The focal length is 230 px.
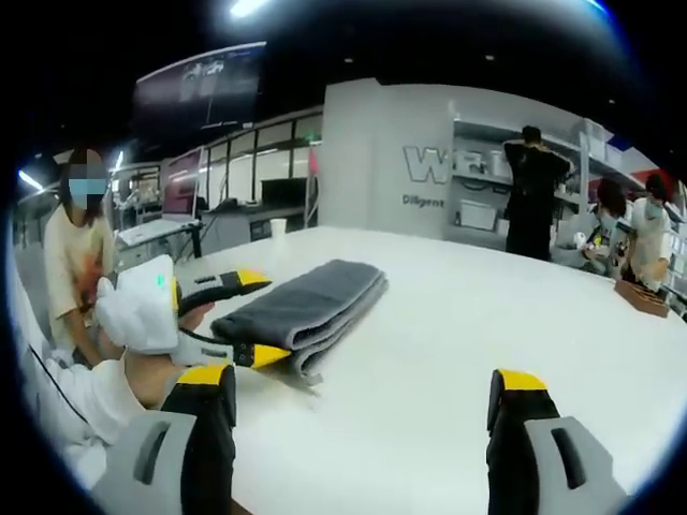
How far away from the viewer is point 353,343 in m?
0.32

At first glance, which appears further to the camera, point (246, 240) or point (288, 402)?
point (246, 240)

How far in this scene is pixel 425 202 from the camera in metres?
2.59

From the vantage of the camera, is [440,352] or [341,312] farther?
[341,312]

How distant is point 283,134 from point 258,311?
4.22m

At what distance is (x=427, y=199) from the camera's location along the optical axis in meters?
2.57

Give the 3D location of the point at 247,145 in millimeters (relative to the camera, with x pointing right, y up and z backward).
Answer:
(-2250, 2524, -3812)

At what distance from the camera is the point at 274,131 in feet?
11.62

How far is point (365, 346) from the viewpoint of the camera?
0.31 m

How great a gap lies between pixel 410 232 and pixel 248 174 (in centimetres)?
345.7

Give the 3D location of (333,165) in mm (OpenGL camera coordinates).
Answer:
(-301, 1330, -2757)

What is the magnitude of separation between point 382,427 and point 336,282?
0.30 m

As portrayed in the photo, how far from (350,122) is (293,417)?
3.10 metres

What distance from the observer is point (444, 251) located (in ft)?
2.96

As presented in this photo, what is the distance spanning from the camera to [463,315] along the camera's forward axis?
39.9cm

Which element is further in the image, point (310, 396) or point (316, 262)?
point (316, 262)

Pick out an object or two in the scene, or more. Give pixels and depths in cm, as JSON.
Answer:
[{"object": "grey towel", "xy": [306, 300], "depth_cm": 36.3}]

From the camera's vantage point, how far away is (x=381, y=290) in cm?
47.7
